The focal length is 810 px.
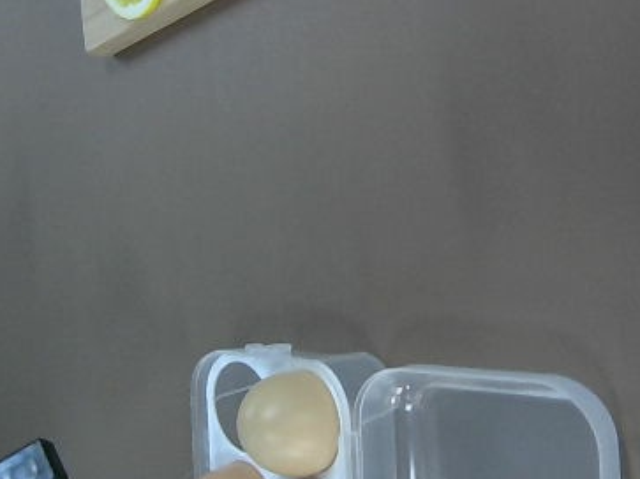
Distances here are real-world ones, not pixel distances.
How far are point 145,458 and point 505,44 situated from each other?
33.2 centimetres

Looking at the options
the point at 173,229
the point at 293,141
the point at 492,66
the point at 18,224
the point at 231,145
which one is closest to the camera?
the point at 492,66

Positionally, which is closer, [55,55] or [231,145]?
[231,145]

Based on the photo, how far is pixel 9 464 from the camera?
372 millimetres

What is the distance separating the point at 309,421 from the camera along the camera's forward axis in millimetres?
327

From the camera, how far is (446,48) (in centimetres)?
32.6

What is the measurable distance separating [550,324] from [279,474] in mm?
126

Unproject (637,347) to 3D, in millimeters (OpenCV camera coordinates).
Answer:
(108, 37, 274)

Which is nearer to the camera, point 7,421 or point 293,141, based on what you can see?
point 293,141

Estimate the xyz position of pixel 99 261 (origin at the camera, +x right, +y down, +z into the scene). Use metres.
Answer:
(-0.140, 0.014, 0.530)

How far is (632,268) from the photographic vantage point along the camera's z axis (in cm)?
27.4

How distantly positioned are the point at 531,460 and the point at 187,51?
0.283 m

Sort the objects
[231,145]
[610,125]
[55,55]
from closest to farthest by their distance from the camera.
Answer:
[610,125] → [231,145] → [55,55]

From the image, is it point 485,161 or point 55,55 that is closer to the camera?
point 485,161

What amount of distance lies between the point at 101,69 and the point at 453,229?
290 millimetres

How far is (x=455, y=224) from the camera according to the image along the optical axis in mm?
326

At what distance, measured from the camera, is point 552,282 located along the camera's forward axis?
296 mm

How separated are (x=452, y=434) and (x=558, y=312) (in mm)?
69

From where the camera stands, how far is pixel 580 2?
28.2 cm

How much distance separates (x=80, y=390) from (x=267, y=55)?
276 millimetres

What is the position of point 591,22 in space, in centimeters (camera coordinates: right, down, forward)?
(9.6, -7.7, 28.0)

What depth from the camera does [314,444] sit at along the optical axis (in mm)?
327

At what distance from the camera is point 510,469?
0.308 meters
